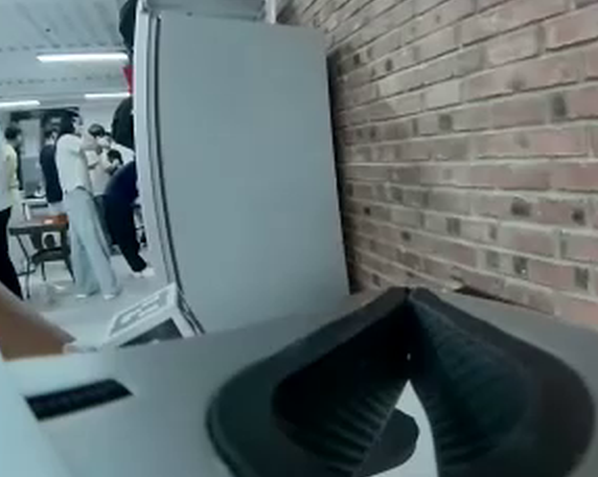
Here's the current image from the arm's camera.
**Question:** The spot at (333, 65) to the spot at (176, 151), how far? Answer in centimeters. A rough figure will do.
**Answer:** 60cm

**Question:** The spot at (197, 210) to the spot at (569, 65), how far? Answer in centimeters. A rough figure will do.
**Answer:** 89cm

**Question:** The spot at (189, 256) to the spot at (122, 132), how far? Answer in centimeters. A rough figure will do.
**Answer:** 71cm

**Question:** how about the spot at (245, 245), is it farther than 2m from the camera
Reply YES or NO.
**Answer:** NO

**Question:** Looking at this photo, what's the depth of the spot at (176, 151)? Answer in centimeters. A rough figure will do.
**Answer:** 82cm

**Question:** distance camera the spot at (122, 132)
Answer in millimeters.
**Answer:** 1238mm

